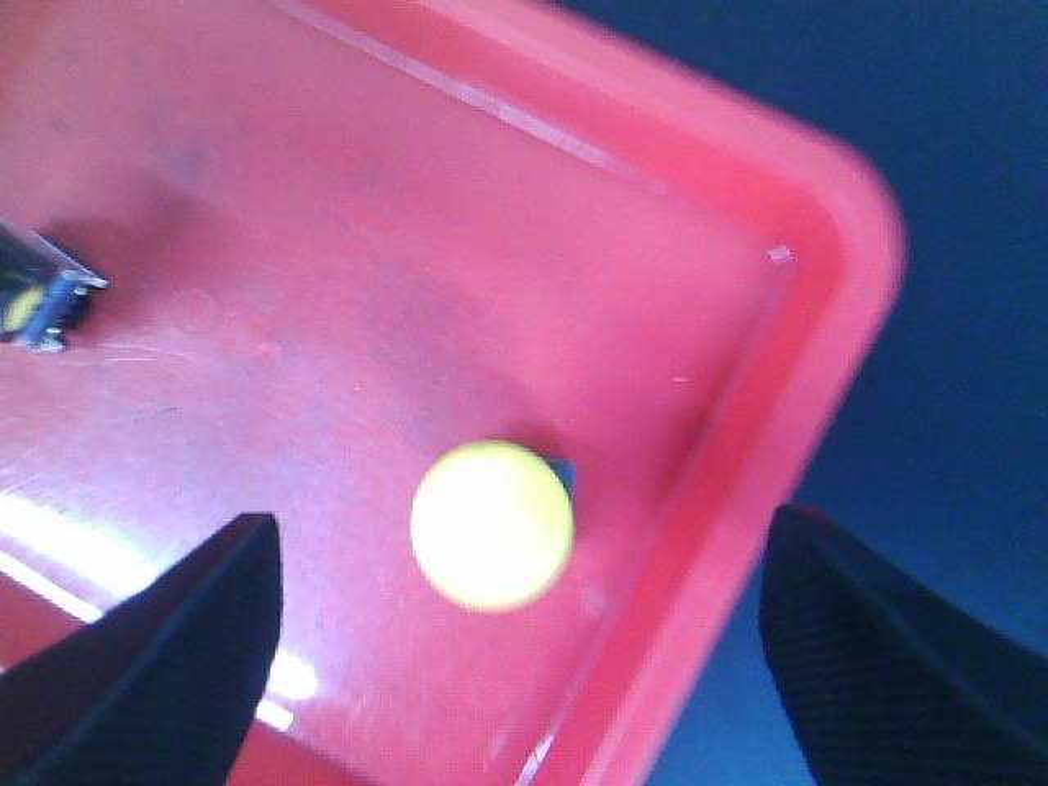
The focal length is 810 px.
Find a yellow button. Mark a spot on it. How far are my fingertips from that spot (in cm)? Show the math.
Where the fingertips would meet: at (520, 569), depth: about 12.0 cm
Yellow button: at (493, 523), depth: about 19.6 cm
Ahead = object depth - fingertip depth = 19.6 - 12.0 = 7.6 cm
Right of the fingertips: about -0.6 cm
Down from the fingertips: about 0.8 cm
Straight-line distance = sqrt(ahead^2 + right^2 + down^2) = sqrt(7.6^2 + (-0.6)^2 + 0.8^2) = 7.7 cm
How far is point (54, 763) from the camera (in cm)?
6.1
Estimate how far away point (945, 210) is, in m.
0.269
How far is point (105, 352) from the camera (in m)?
0.281
